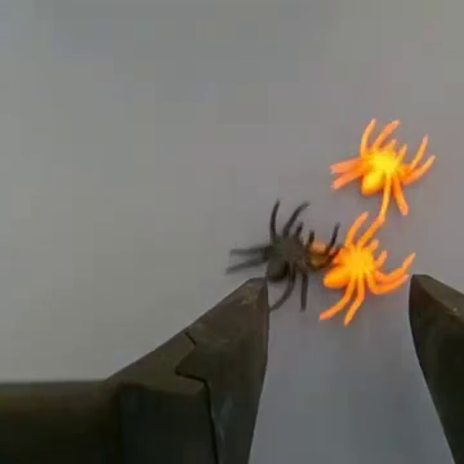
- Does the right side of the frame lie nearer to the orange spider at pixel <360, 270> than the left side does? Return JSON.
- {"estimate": "yes"}
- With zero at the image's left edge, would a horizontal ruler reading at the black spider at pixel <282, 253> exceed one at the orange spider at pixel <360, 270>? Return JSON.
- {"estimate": "no"}
